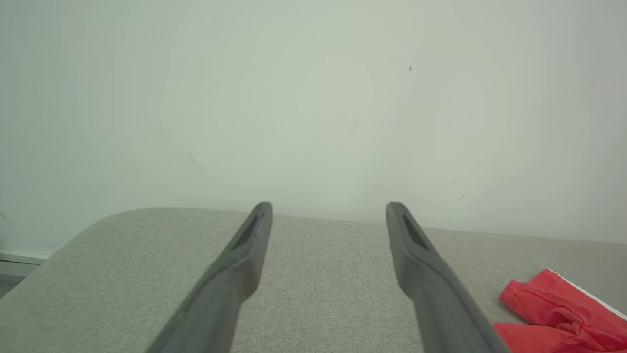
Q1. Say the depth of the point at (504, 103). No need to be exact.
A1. 53 cm

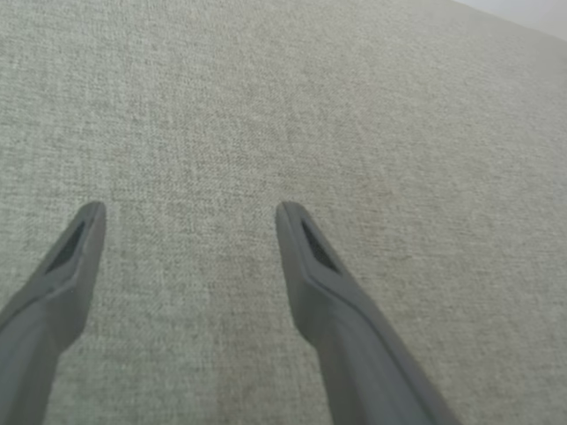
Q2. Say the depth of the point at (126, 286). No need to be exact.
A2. 10 cm

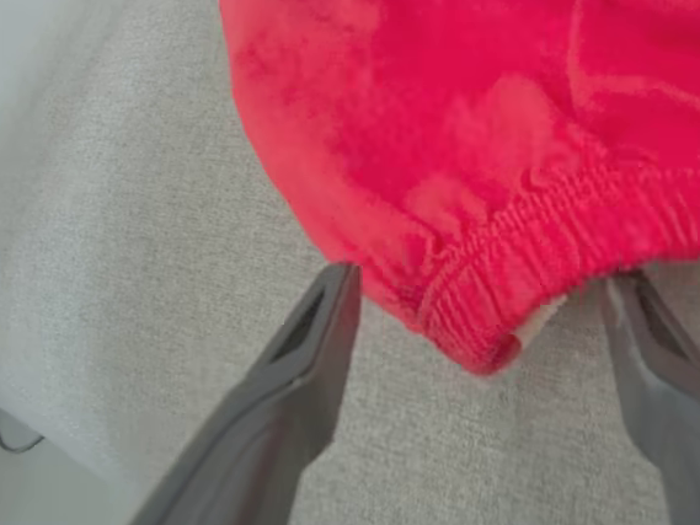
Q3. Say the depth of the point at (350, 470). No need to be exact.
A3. 16 cm

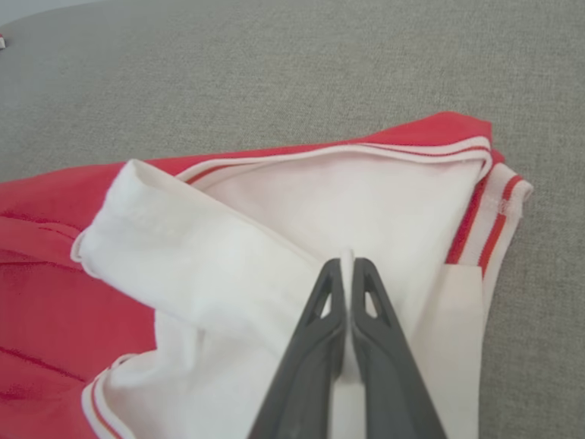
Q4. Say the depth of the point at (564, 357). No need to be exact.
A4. 10 cm

